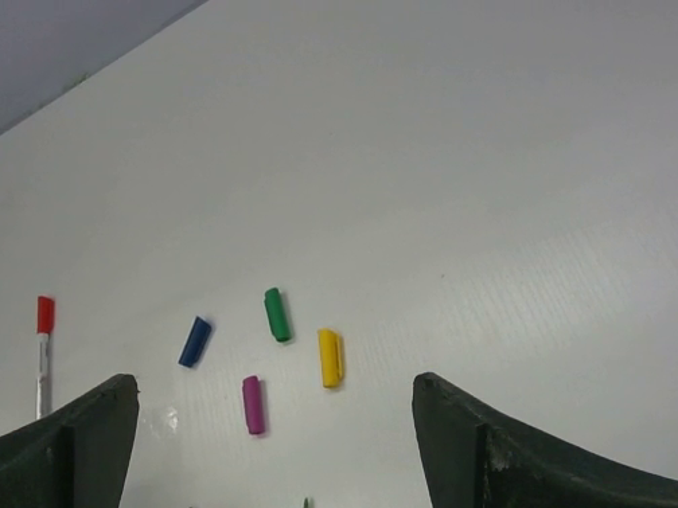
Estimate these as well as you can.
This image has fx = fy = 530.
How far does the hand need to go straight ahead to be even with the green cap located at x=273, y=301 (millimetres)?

187 mm

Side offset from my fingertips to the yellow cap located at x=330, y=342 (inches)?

right 1.5 in

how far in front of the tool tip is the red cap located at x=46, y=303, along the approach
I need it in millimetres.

268 mm

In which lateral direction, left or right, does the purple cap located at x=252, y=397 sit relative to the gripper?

left

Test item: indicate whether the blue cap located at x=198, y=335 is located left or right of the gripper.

left

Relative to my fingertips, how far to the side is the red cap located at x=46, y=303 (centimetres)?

left 22.9 cm

